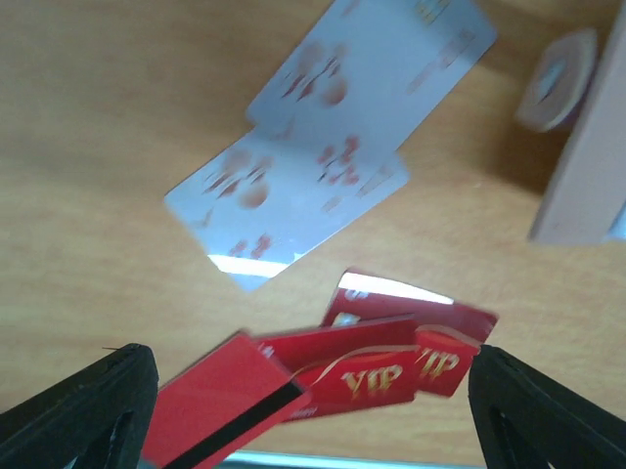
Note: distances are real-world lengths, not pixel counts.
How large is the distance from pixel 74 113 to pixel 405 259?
14.2 cm

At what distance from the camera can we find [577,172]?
130 millimetres

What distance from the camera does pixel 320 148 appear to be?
0.149 m

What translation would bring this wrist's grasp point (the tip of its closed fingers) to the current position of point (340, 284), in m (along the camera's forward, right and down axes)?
(0.076, 0.013, -0.010)

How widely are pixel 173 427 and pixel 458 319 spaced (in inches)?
5.87

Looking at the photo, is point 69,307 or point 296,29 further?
point 69,307

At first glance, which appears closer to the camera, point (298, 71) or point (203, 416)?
point (298, 71)

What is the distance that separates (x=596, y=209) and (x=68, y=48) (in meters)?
0.203

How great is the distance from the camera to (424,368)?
0.194m

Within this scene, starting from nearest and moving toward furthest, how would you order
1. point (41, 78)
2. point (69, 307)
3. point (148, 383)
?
point (148, 383) → point (41, 78) → point (69, 307)

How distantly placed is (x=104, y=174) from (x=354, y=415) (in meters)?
0.165

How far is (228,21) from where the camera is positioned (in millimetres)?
131

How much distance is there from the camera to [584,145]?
0.125 m

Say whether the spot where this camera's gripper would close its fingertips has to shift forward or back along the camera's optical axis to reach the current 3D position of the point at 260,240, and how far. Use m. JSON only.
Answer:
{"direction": "forward", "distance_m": 0.064}

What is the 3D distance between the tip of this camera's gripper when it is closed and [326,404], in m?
0.112

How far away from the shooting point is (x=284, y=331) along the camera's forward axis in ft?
0.578

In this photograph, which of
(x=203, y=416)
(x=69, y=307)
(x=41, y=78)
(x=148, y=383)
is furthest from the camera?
(x=203, y=416)

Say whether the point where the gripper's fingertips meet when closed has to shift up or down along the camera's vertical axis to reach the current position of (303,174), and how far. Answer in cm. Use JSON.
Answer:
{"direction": "up", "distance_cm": 5.6}

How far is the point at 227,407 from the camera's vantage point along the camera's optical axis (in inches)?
7.32

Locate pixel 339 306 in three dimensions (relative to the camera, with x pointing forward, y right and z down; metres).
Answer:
(0.175, 0.014, 0.034)

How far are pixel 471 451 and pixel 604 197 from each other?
0.524ft

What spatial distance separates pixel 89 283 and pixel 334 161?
4.39 inches

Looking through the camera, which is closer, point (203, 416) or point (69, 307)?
point (69, 307)

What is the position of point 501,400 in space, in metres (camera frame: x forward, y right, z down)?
(0.085, 0.043, 0.038)

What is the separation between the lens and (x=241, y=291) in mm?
166

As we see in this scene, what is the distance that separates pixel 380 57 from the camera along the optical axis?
0.463ft

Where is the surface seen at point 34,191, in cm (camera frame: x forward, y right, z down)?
(14.1, -10.3, -1.5)
